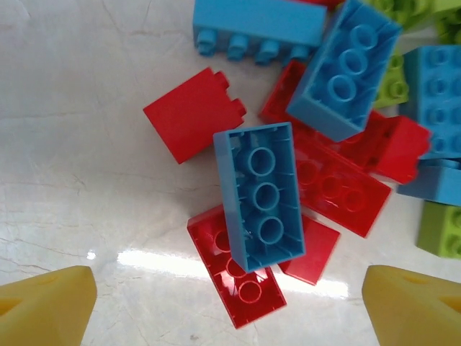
(1) Sorting the upturned light blue brick @ column 259, row 198 and the upturned red brick @ column 241, row 285 by pixel row counted from the top, smallest first, which ends up first in the list: the upturned light blue brick @ column 259, row 198 or the upturned red brick @ column 241, row 285?
Solution: the upturned light blue brick
(2) In pixel coordinates with the origin at the top-left and y increasing downward, which has the smaller y value: the upturned light blue brick @ column 259, row 198 or the upturned red brick @ column 241, row 285?
Solution: the upturned light blue brick
